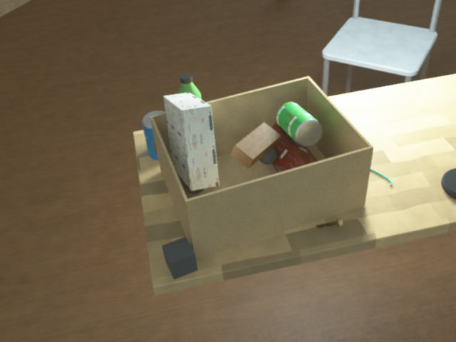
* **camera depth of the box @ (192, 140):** 105.6 cm
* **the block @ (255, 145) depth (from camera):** 115.9 cm
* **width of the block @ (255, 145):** 5.7 cm
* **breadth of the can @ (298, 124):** 6.3 cm
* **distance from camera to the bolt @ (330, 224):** 113.5 cm
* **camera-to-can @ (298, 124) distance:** 115.6 cm
